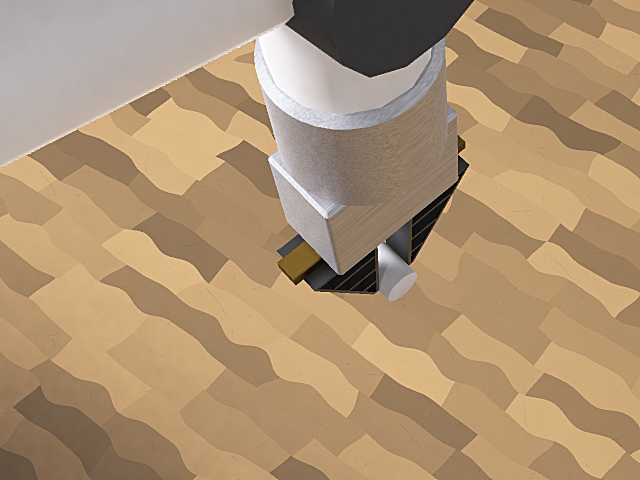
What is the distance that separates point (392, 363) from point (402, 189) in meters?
1.338

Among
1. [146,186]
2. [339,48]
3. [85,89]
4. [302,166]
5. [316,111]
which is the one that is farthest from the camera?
[146,186]

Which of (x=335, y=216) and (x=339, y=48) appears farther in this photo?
(x=335, y=216)

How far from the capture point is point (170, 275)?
1.841m

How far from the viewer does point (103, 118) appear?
2.033 meters

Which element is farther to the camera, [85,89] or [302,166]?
[302,166]

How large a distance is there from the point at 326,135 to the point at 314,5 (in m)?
0.090

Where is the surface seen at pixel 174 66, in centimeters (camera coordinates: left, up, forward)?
(3.4, 4.1, 28.1)

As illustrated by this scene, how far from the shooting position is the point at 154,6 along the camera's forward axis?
0.869ft

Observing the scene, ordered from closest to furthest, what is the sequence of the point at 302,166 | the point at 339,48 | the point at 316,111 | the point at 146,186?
the point at 339,48 < the point at 316,111 < the point at 302,166 < the point at 146,186

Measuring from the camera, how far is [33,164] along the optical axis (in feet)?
6.495

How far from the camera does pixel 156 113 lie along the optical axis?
2035mm

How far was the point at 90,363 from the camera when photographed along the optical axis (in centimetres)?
175.5

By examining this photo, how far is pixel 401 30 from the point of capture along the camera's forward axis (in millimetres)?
316

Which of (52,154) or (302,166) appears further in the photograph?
(52,154)

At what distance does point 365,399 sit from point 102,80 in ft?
4.818

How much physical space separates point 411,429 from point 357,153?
1326mm

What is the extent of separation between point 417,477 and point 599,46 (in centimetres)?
88.0

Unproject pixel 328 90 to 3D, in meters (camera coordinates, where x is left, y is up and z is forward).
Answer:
(-0.003, 0.045, 0.361)

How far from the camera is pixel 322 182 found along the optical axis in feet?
1.343

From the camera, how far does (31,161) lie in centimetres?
198.4

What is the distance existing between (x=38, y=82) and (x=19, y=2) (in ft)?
0.056

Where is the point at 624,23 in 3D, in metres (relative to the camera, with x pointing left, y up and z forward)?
(-0.540, 0.384, 2.118)
